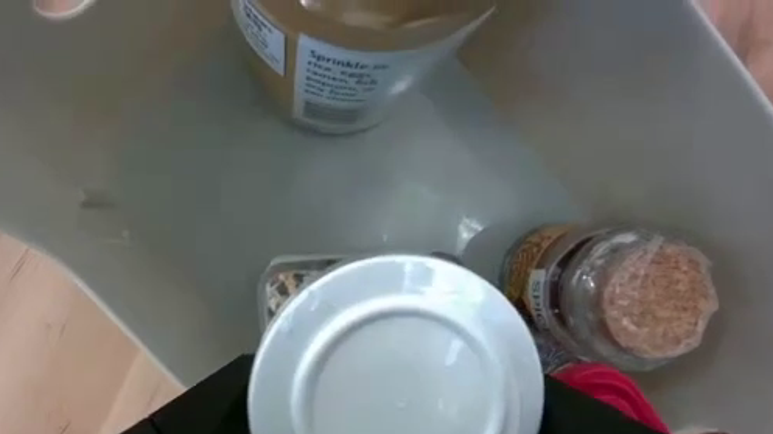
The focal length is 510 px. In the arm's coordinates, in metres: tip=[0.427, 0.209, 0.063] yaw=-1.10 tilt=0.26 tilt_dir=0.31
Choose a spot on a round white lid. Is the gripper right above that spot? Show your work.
Round white lid: at (397, 400)
Spot straight below the gripper: (371, 372)
Error right in the picture ≈ -0.001 m
Error up in the picture ≈ 0.006 m, ignoring height (the point only appears below the landing spot because of the viewpoint)
Picture right, in the arm's axes = (cos(yaw), sin(yaw)) = (cos(-1.10), sin(-1.10)) = (0.454, -0.891)
Picture up, in the arm's axes = (-sin(yaw), cos(yaw)) = (0.891, 0.454)
Move = error right × picture right + error up × picture up = -0.001 × (0.454, -0.891) + 0.006 × (0.891, 0.454) = (0.005, 0.004) m
New position = tip + move = (0.427, 0.209) + (0.005, 0.004) = (0.432, 0.213) m
Length of the move = √(0.005² + 0.004²) = 0.006 m
Lined up (within 0.02 m)? 0.006 < 0.02, so yes
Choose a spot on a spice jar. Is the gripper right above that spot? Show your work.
Spice jar: at (616, 296)
Spot straight below the gripper: (371, 372)
Error right in the picture ≈ 0.062 m
Error up in the picture ≈ 0.016 m
Picture right, in the arm's axes = (cos(yaw), sin(yaw)) = (cos(-1.10), sin(-1.10)) = (0.454, -0.891)
Picture up, in the arm's axes = (-sin(yaw), cos(yaw)) = (0.891, 0.454)
Move = error right × picture right + error up × picture up = 0.062 × (0.454, -0.891) + 0.016 × (0.891, 0.454) = (0.042, -0.048) m
New position = tip + move = (0.427, 0.209) + (0.042, -0.048) = (0.469, 0.161) m
Length of the move = √(0.042² + (-0.048)²) = 0.064 m
Lined up (within 0.02 m)? 0.064 ≥ 0.02, so no
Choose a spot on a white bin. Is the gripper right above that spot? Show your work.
White bin: at (8, 156)
Spot straight below the gripper: (371, 372)
Error right in the picture ≈ -0.082 m
Error up in the picture ≈ 0.048 m
Picture right, in the arm's axes = (cos(yaw), sin(yaw)) = (cos(-1.10), sin(-1.10)) = (0.454, -0.891)
Picture up, in the arm's axes = (-sin(yaw), cos(yaw)) = (0.891, 0.454)
Move = error right × picture right + error up × picture up = -0.082 × (0.454, -0.891) + 0.048 × (0.891, 0.454) = (0.006, 0.095) m
New position = tip + move = (0.427, 0.209) + (0.006, 0.095) = (0.433, 0.304) m
Length of the move = √(0.006² + 0.095²) = 0.095 m
Lined up (within 0.02 m)? 0.095 ≥ 0.02, so no
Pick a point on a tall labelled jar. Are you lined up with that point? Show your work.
Tall labelled jar: at (352, 63)
Spot straight below the gripper: (371, 372)
Error right in the picture ≈ -0.004 m
Error up in the picture ≈ 0.064 m
Picture right, in the arm's axes = (cos(yaw), sin(yaw)) = (cos(-1.10), sin(-1.10)) = (0.454, -0.891)
Picture up, in the arm's axes = (-sin(yaw), cos(yaw)) = (0.891, 0.454)
Move = error right × picture right + error up × picture up = -0.004 × (0.454, -0.891) + 0.064 × (0.891, 0.454) = (0.055, 0.033) m
New position = tip + move = (0.427, 0.209) + (0.055, 0.033) = (0.482, 0.242) m
Length of the move = √(0.055² + 0.033²) = 0.064 m
Lined up (within 0.02 m)? 0.064 ≥ 0.02, so no
